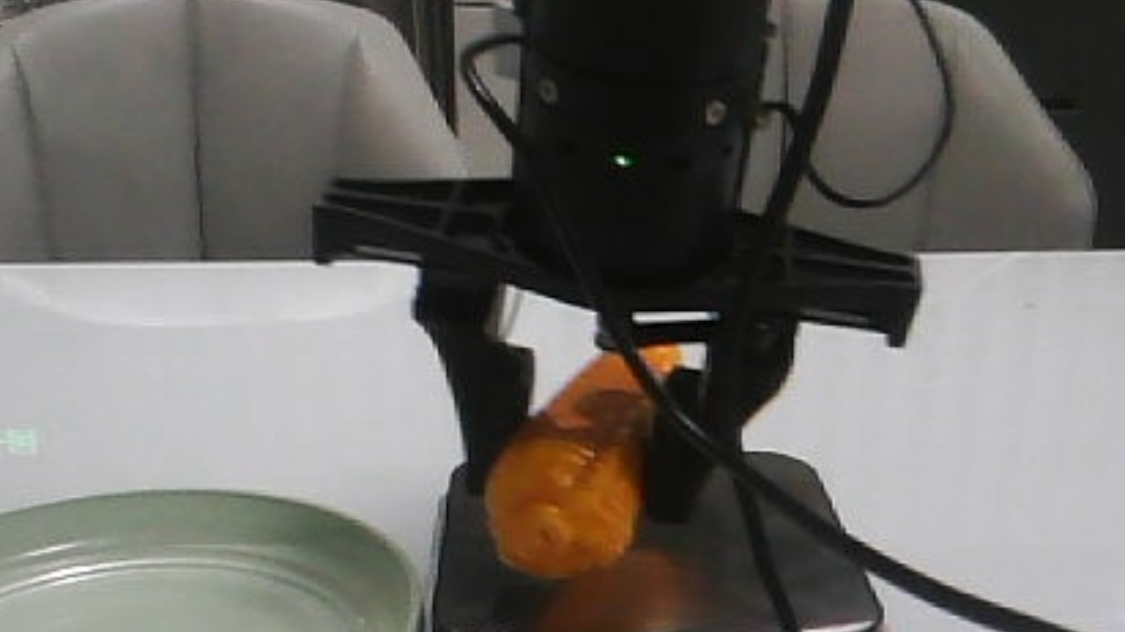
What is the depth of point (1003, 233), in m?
1.12
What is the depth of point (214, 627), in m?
0.47
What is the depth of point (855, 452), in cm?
62.8
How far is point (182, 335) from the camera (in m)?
0.81
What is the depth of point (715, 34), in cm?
29.7
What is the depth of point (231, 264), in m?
1.22
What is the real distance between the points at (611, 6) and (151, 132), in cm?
99.6
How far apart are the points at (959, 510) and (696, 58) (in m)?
0.32
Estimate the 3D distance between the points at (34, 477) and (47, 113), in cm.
67.8
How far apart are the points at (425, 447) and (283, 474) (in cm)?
7.1
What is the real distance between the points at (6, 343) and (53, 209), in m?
0.42
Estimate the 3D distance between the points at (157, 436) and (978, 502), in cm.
38.6
